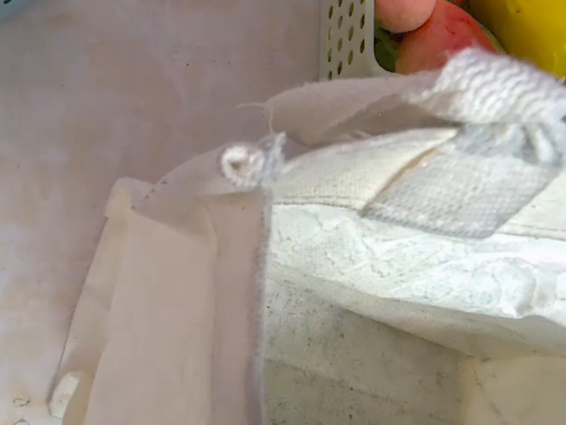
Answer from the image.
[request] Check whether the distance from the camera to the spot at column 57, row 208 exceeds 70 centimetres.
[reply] No
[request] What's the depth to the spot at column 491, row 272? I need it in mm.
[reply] 171 millimetres
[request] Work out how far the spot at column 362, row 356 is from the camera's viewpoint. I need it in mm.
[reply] 361 millimetres
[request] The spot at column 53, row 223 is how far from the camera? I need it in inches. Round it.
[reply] 12 inches
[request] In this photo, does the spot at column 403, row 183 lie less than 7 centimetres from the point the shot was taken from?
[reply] No
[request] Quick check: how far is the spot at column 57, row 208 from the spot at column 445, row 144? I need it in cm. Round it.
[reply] 25 centimetres
